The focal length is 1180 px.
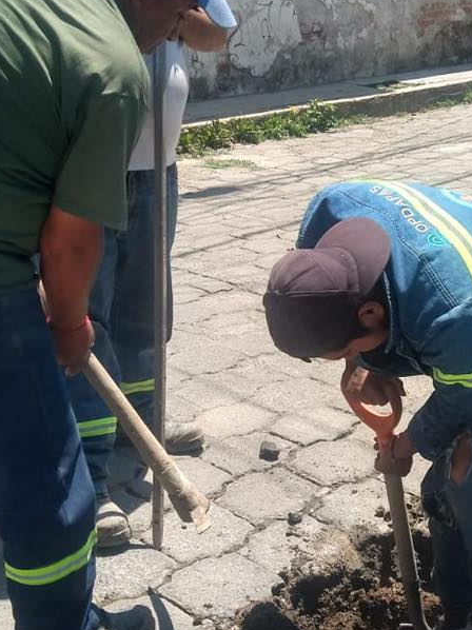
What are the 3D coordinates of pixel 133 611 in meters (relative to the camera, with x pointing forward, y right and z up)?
(3.06, -0.26, -0.77)

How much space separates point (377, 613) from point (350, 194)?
1.24 meters

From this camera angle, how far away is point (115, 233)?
12.0 ft

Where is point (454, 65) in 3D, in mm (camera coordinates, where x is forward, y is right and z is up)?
(13197, 2472, 2817)

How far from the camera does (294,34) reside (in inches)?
451

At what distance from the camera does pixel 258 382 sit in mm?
4733

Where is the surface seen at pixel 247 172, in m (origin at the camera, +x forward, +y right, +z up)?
(8.68, 0.09, 1.05)

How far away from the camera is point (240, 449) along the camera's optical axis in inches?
163

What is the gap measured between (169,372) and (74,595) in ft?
6.79

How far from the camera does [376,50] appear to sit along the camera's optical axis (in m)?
12.4

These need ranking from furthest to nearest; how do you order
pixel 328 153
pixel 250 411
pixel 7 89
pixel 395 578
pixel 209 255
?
pixel 328 153, pixel 209 255, pixel 250 411, pixel 395 578, pixel 7 89

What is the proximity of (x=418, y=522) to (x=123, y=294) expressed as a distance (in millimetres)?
1193

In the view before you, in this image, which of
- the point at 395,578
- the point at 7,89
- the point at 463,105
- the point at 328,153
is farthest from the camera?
the point at 463,105

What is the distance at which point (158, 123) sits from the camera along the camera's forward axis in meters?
3.55

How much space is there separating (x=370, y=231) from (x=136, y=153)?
1290 millimetres

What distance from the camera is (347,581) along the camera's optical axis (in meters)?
3.32

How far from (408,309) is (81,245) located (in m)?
0.71

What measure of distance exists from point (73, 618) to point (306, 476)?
49.8 inches

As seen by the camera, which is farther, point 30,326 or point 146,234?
point 146,234

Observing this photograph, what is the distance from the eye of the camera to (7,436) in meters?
2.66

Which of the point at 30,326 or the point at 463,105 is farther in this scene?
the point at 463,105

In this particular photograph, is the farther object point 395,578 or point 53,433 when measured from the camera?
point 395,578

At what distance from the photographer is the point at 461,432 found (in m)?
2.70
